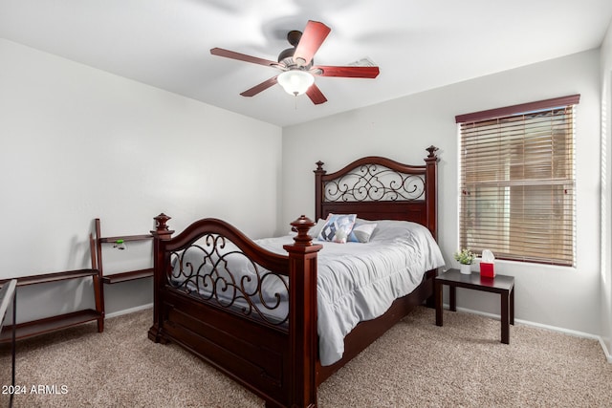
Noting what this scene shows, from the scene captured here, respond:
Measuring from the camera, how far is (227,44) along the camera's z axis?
2.50 m

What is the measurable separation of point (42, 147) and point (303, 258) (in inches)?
106

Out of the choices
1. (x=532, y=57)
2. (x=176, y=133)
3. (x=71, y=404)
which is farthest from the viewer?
(x=176, y=133)

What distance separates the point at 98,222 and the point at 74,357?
1228 millimetres

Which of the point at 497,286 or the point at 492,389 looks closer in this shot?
the point at 492,389

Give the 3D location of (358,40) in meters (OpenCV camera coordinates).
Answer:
(0.42, -1.32, 2.43)

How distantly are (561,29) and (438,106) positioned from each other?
1233mm

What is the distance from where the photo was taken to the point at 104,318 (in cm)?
292

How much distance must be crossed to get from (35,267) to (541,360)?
4.16 metres

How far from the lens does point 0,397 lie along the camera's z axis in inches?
56.6

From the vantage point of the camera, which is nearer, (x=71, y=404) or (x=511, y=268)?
(x=71, y=404)

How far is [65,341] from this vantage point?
8.29ft

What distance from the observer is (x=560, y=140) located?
2750 mm

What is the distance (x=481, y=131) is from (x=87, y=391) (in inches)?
156

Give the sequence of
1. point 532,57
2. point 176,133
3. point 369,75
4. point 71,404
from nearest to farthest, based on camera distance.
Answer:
point 71,404, point 369,75, point 532,57, point 176,133

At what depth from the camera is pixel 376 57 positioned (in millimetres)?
2727

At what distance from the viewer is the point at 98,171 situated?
300cm

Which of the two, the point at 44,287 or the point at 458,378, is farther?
the point at 44,287

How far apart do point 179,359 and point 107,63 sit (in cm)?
274

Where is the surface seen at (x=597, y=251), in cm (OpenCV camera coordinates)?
(246, 40, 255)

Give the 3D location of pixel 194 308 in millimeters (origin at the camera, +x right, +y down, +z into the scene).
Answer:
(-816, 763, 2209)

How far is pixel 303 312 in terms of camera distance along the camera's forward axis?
155 cm

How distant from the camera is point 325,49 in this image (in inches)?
100
